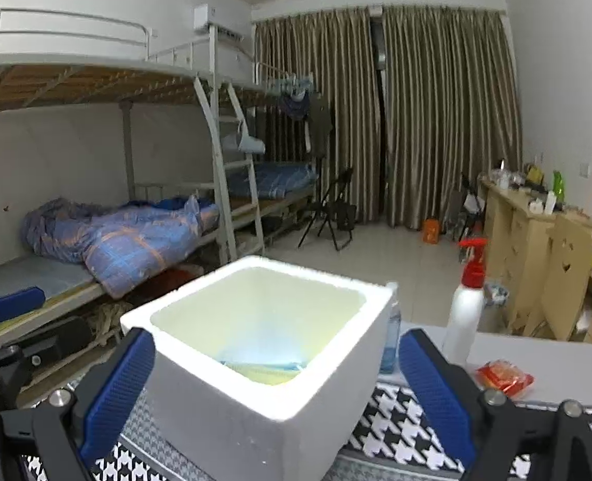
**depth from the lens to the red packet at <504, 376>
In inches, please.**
12.8 inches

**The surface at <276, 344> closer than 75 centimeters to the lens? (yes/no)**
Yes

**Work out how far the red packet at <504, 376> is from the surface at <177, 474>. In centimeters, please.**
40.5 centimeters

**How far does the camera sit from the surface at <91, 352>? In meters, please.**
1.407 meters

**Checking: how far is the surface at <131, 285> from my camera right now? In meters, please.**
1.283 meters

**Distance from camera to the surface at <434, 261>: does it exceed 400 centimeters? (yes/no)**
No

